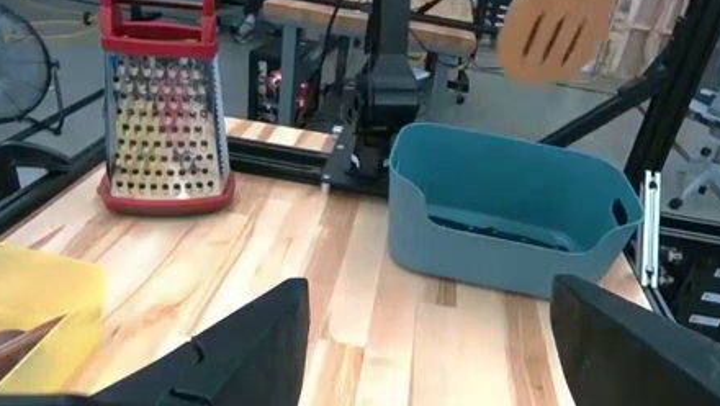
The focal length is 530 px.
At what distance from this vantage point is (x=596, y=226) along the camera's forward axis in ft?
2.121

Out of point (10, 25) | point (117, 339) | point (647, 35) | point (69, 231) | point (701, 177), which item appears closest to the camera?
point (117, 339)

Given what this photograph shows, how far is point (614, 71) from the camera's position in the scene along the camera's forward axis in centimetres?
483.3

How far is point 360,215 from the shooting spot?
0.709 meters

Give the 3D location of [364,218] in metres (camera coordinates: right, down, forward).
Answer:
(0.007, 0.021, 0.702)

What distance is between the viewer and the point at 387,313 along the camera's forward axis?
54.4cm

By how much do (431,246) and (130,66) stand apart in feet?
1.227

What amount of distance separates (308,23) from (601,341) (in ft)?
6.749

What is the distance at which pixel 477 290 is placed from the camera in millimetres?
593

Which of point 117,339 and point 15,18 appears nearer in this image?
point 117,339

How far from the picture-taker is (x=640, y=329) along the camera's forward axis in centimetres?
7.7

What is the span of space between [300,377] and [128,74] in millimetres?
560

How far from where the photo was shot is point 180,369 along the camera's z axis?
68 millimetres

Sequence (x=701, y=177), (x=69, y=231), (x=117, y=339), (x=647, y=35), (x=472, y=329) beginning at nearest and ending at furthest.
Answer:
(x=117, y=339) < (x=472, y=329) < (x=69, y=231) < (x=701, y=177) < (x=647, y=35)

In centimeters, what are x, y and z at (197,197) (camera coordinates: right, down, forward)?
(-19.4, -0.7, 64.6)

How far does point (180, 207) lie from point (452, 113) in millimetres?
2929

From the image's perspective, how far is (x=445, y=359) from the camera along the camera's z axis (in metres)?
0.496

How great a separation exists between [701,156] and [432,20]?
7.832 feet

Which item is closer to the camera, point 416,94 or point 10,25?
point 416,94

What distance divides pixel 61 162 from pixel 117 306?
10.29 inches

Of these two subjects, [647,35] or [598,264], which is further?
[647,35]

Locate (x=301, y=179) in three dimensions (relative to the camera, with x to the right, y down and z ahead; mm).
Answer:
(-82, -34, 766)

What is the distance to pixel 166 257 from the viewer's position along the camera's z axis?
58.2 cm
